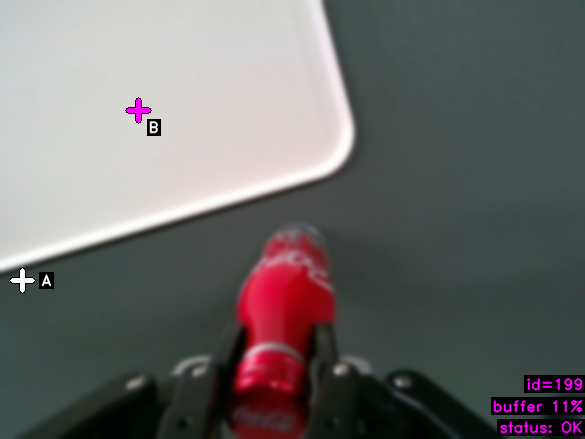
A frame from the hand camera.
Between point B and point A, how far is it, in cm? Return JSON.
{"estimate_cm": 17.7}
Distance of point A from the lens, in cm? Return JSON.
{"estimate_cm": 29.8}
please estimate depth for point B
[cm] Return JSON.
{"estimate_cm": 27.3}
